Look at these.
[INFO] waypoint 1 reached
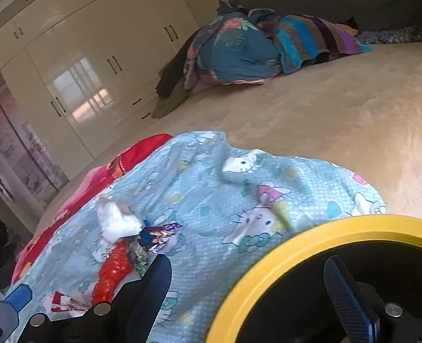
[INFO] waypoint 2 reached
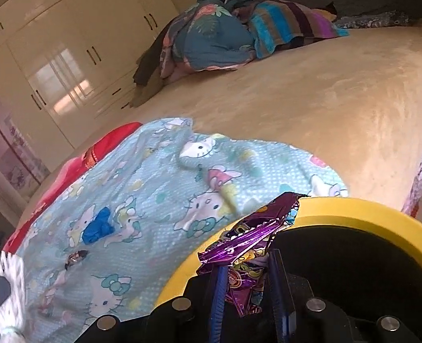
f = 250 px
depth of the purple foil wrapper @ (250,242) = 108 mm
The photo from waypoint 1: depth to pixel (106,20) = 2406 mm
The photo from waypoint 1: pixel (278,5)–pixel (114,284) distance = 1919 mm
